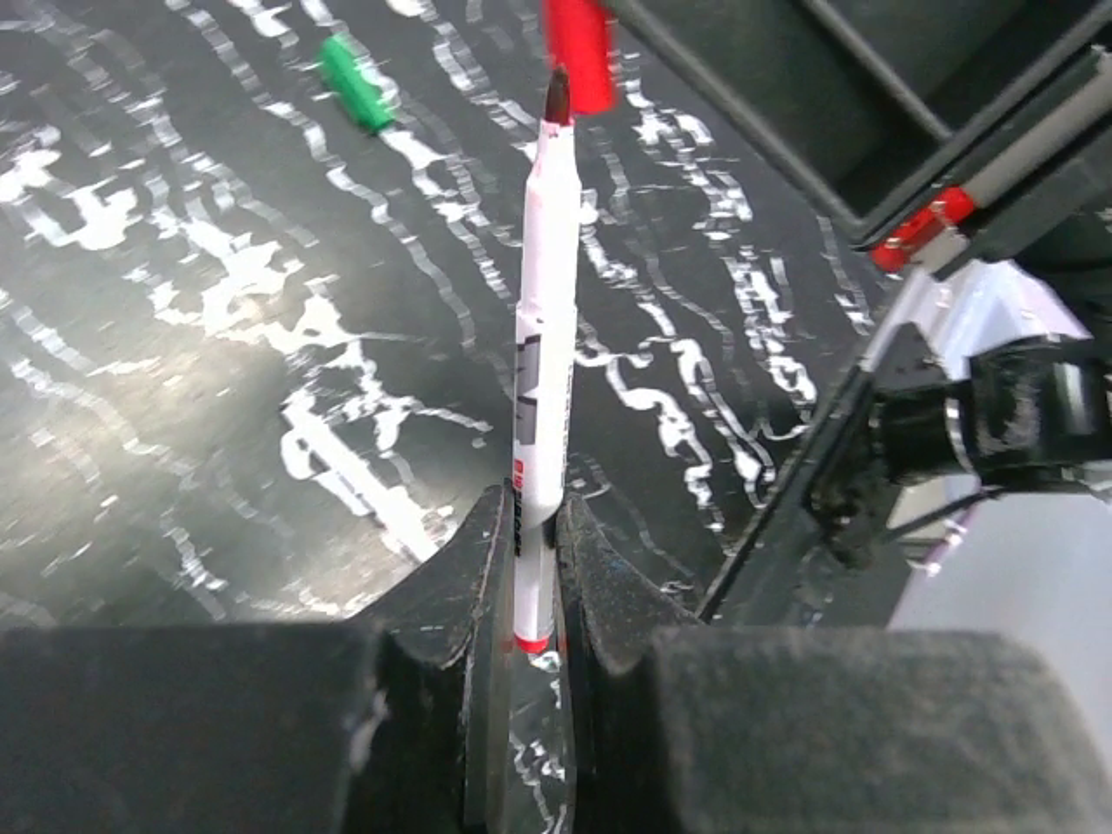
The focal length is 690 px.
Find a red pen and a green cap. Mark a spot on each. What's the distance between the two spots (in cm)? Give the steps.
Red pen: pixel (544, 348), depth ≈ 11.3 cm
Green cap: pixel (358, 84), depth ≈ 29.9 cm
Gap in the image plane ≈ 15.9 cm
Depth gap = 29.9 - 11.3 = 18.6 cm
Straight-line distance = sqrt(gap in the image plane^2 + depth gap^2) = sqrt(15.9^2 + 18.6^2) = 24.5 cm
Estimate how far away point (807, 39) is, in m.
0.126
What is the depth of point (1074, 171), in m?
0.124
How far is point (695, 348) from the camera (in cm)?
39.9
